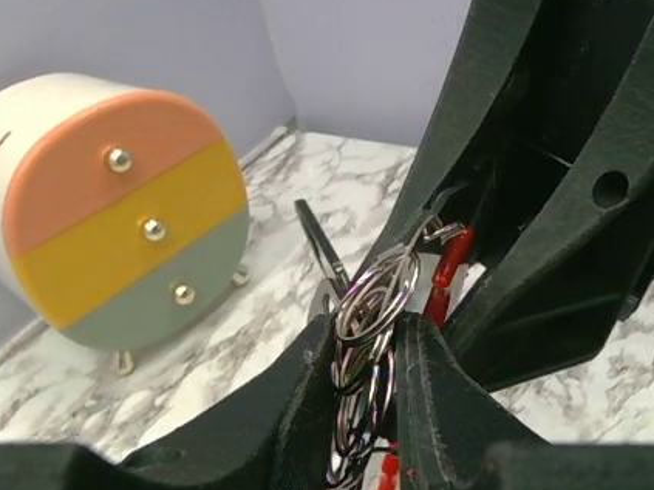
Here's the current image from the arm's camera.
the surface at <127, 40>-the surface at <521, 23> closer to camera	surface at <521, 23>
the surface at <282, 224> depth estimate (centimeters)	84.2
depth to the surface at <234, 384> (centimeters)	64.2
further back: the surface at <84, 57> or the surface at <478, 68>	surface at <84, 57>
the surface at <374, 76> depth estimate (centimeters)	94.8
